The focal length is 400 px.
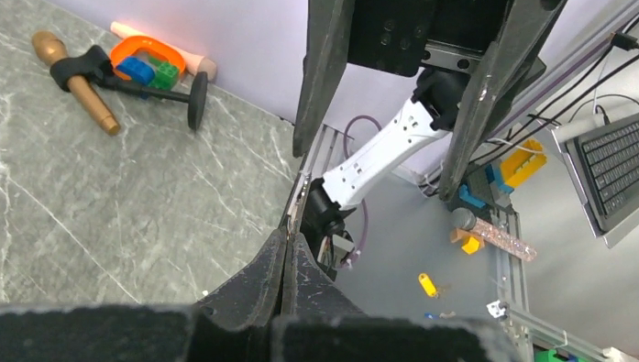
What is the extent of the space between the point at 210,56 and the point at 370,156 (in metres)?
0.469

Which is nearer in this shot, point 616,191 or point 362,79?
point 616,191

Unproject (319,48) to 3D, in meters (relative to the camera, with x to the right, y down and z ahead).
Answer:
(0.000, -0.052, 0.155)

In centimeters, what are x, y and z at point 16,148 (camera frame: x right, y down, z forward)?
(-47.9, -5.1, 60.3)

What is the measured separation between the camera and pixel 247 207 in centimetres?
72.3

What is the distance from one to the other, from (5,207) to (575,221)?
4.497 ft

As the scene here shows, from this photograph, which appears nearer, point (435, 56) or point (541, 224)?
point (435, 56)

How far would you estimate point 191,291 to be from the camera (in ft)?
1.961

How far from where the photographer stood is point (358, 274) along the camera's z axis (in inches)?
29.20

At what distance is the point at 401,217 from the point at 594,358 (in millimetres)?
521

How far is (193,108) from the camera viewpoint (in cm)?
72.3

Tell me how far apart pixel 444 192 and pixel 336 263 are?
0.581m

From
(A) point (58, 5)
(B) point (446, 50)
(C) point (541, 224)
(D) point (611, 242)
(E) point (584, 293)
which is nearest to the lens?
(B) point (446, 50)

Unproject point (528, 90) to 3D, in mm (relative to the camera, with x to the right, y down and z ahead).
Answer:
(375, -163, 725)

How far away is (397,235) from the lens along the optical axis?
83.6 cm

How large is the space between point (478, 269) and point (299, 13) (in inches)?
25.80

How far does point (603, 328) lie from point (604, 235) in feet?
4.452

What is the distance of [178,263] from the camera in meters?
0.614

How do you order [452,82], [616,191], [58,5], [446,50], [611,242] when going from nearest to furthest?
[446,50]
[452,82]
[611,242]
[616,191]
[58,5]

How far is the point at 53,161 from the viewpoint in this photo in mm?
616

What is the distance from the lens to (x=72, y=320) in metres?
0.033

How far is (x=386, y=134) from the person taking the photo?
564mm

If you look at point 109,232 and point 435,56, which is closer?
point 435,56
